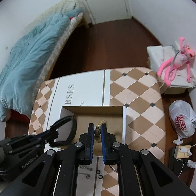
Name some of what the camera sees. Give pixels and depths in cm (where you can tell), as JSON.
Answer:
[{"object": "pink plush toy", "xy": [178, 60]}, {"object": "plastic bag", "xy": [182, 119]}, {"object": "wooden bead bracelet", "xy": [98, 130]}, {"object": "box", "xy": [124, 125], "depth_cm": 18.7}, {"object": "teal blanket", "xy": [30, 60], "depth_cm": 44.5}]

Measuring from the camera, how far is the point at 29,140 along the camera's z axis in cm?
13.1

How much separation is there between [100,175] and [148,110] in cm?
24.1

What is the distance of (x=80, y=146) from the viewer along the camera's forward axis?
73 millimetres

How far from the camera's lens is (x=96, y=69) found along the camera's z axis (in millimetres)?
988

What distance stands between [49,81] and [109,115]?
1.211ft

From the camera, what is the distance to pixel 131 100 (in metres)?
0.278

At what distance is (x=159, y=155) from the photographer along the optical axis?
0.181 m

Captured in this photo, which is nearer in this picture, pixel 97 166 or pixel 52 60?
pixel 97 166

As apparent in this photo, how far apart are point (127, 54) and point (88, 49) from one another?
579 millimetres

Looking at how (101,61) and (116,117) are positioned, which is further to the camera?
(101,61)

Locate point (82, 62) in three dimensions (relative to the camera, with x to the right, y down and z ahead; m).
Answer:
(-0.193, -0.460, 1.115)

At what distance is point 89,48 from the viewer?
1.226m

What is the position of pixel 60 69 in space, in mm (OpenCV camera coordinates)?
(-523, -400, 1186)

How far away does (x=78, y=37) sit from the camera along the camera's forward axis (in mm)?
1527

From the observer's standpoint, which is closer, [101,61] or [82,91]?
[82,91]

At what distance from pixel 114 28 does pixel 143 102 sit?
1.694m

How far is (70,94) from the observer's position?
0.360m
